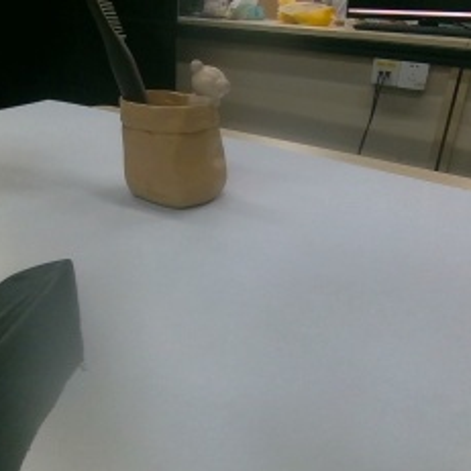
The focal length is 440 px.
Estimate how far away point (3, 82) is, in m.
1.042
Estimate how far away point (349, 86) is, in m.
1.474
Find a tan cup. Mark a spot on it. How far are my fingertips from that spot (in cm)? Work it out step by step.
Where the fingertips would meet: pixel (289, 270), depth ≈ 11.2 cm
Tan cup: pixel (172, 137), depth ≈ 32.4 cm
Forward = object depth − fingertip depth = 32.4 − 11.2 = 21.2 cm
Right of the fingertips ≈ -6.9 cm
Down from the fingertips ≈ -8.4 cm
Distance = √(forward² + right² + down²) = √(21.2² + (-6.9)² + (-8.4)²) = 23.8 cm
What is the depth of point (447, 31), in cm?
150.0
